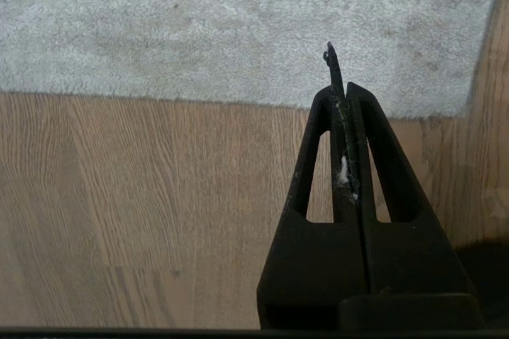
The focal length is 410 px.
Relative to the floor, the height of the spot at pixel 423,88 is 2 centimetres.
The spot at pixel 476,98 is 0 centimetres above the floor.
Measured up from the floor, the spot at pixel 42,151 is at 0 centimetres.
